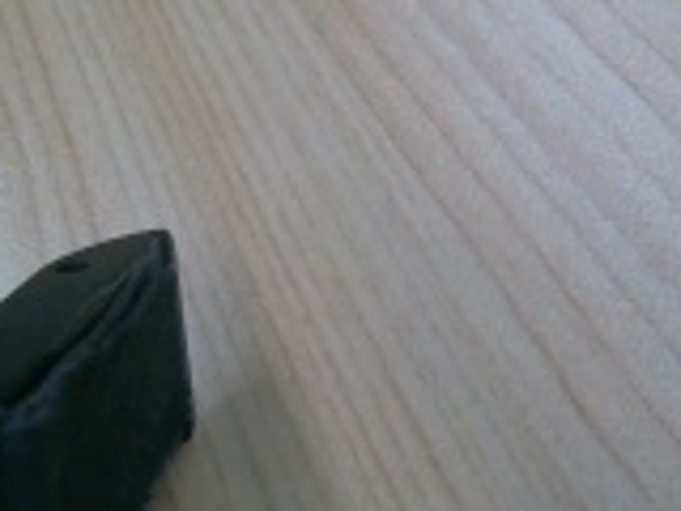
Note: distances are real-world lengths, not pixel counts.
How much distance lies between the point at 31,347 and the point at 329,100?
2.35 inches

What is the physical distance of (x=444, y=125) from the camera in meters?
0.116

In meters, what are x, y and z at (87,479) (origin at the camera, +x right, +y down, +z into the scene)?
(-0.018, 0.016, 0.071)

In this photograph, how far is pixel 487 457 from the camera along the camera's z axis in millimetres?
97

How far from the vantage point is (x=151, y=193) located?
4.62 inches

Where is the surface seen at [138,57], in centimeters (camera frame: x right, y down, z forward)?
(-2.6, -2.6, 12.7)

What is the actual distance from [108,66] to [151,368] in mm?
58

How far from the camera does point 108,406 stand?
0.244 ft

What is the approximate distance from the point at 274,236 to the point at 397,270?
0.015 metres

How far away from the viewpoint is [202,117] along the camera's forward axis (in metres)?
0.121

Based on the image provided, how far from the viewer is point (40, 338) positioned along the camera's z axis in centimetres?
7.1

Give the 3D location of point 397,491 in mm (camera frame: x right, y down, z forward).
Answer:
(6, 24, 97)

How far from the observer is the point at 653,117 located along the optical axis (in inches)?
4.39

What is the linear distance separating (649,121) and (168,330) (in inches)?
2.50

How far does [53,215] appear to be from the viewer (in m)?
0.118

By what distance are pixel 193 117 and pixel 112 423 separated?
0.182ft

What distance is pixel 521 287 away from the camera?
105 mm

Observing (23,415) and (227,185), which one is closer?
(23,415)

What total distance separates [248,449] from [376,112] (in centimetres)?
4.4
